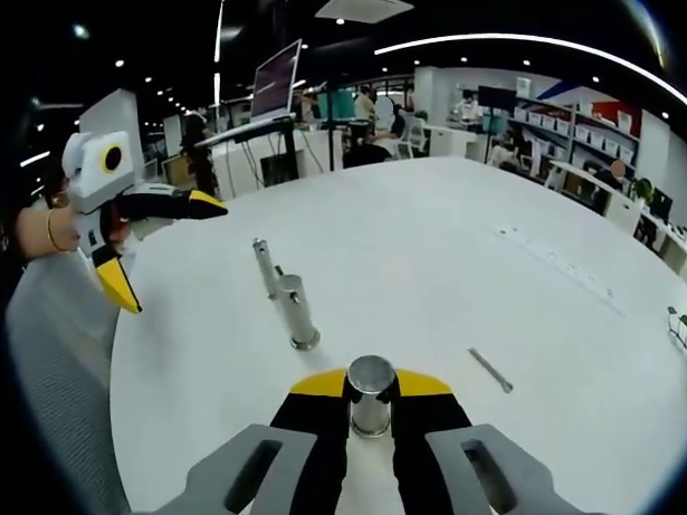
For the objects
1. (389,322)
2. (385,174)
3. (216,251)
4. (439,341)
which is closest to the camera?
(439,341)

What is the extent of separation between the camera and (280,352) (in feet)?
0.599

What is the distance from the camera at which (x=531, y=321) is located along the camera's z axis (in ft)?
0.593

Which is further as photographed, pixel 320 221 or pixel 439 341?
pixel 320 221

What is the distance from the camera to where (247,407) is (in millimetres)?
140

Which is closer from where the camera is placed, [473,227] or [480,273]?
[480,273]

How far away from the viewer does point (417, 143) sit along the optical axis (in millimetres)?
3192

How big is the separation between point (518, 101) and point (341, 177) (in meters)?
5.418

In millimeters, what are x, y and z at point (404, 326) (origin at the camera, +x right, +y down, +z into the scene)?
(54, 61, 199)

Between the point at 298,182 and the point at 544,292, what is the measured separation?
0.567m

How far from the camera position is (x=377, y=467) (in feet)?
0.335

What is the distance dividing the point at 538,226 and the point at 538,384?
1.206ft

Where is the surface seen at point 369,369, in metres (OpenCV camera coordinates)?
(0.011, 0.048, 0.094)

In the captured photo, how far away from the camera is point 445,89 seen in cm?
417.5

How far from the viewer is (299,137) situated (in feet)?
6.173

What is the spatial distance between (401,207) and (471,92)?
5.598 m

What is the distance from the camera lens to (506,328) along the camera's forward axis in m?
0.179

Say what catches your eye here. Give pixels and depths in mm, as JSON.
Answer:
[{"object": "table", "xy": [433, 251], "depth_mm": 291}, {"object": "loose cotter pin", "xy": [492, 370], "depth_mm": 148}]
